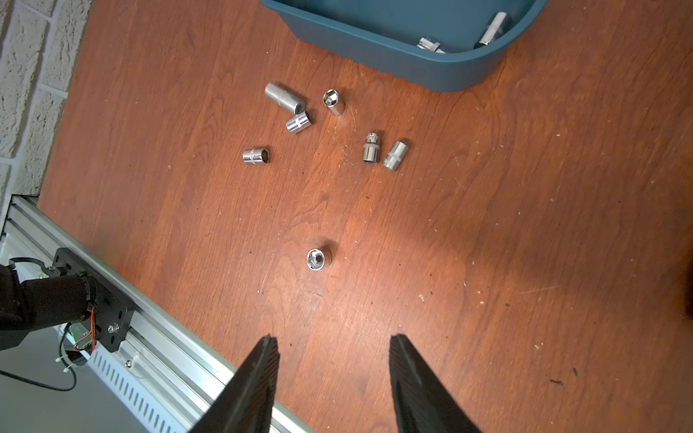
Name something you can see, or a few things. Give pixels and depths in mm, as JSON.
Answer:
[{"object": "counter", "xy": [488, 224], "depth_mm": 201}]

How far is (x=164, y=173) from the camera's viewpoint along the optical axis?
0.338m

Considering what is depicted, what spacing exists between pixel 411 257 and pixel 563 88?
0.171m

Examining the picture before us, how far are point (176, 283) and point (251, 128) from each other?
0.210 m

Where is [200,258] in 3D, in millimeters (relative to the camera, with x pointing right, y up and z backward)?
(-172, -52, -305)

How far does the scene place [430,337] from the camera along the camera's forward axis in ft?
0.689

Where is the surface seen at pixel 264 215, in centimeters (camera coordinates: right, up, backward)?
(-8.4, -0.1, -27.7)

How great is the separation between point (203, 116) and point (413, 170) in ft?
0.908

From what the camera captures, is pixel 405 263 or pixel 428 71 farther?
pixel 405 263

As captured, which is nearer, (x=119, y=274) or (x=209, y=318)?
(x=209, y=318)

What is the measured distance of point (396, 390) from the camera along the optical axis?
0.088 m

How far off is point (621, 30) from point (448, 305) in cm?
23.3

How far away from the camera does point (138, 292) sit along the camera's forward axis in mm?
343

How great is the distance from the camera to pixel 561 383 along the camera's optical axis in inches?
7.05

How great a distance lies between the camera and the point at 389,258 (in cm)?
22.6

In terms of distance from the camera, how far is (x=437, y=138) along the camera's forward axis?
219 mm

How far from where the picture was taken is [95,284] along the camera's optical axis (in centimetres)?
35.4

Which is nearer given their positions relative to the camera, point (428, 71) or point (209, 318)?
point (428, 71)
